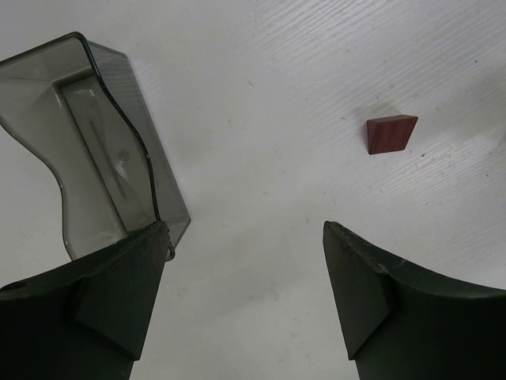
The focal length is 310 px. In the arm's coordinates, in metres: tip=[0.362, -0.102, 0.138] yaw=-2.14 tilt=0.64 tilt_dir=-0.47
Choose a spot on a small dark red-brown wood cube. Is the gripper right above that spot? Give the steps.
Small dark red-brown wood cube: pixel (389, 134)
Going straight down, the gripper lands at: (259, 177)
Offset right in the picture ~ 0.100 m
Offset up in the picture ~ 0.037 m
Picture right, in the arm's axes = (cos(yaw), sin(yaw)) = (cos(-2.14), sin(-2.14)) = (-0.539, -0.842)
Picture up, in the arm's axes = (-sin(yaw), cos(yaw)) = (0.842, -0.539)
Move = offset right * picture right + offset up * picture up = 0.100 * (-0.539, -0.842) + 0.037 * (0.842, -0.539) = (-0.023, -0.104) m
Target = tip + move = (0.362, -0.102) + (-0.023, -0.104) = (0.339, -0.206) m
Length of the move = sqrt((-0.023)**2 + (-0.104)**2) = 0.107 m
Lined up (within 0.02 m)? 0.107 >= 0.02, so no
